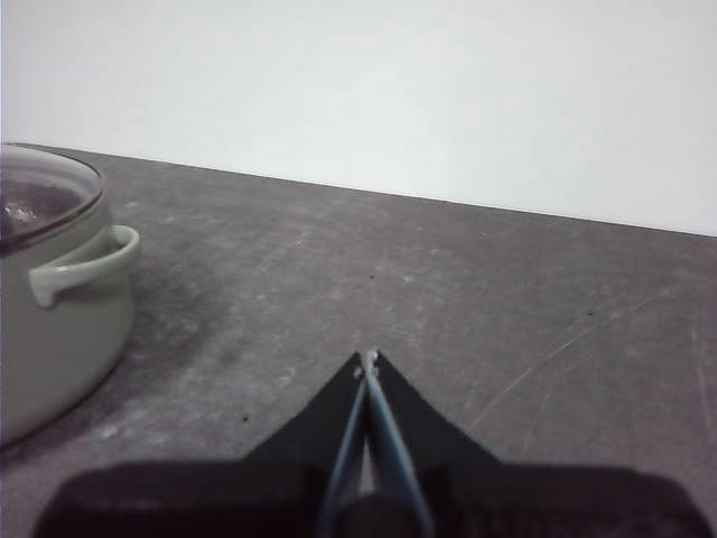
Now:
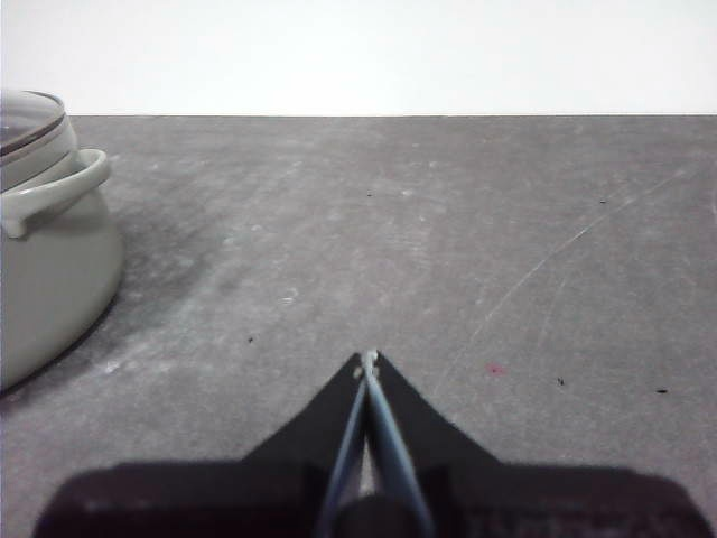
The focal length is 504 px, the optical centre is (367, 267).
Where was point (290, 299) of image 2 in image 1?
[287, 380]
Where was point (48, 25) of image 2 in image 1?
[85, 68]
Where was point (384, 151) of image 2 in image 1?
[390, 232]
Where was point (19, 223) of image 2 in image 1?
[51, 295]
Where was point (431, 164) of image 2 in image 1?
[433, 251]
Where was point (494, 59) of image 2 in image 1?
[501, 158]
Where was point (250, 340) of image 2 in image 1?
[245, 419]
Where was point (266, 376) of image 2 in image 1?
hidden
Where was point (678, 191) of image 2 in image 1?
[661, 311]
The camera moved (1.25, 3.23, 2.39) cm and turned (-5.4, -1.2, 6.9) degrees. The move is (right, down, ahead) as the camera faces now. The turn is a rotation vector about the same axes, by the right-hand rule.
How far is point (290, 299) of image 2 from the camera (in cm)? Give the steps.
Match in image 1: (287, 380)
Lens distortion: small
Corrected for the turn = (287, 380) rotated by (5.4, 1.2, -6.9) degrees = (310, 339)
Disparity in y = 339 - 299 = 40 px
Pixels from centre = 339 - 267 = 72 px
Depth = (focal length * move down - pixels from centre * move ahead) / disparity = (504 * 3.23 - 72 * 2.39) / 40 = (1627.92 - 172.08) / 40 = 1455.84 / 40 = 36.4 cm
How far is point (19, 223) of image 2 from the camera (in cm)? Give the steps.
Match in image 1: (51, 295)
Lens distortion: small
Corrected for the turn = (51, 295) rotated by (5.4, 1.2, -6.9) degrees = (69, 284)
Disparity in y = 284 - 223 = 61 px
Pixels from centre = 284 - 267 = 17 px
Depth = (focal length * move down - pixels from centre * move ahead) / disparity = (504 * 3.23 - 17 * 2.39) / 61 = (1627.92 - 40.63) / 61 = 1587.29 / 61 = 26.0 cm
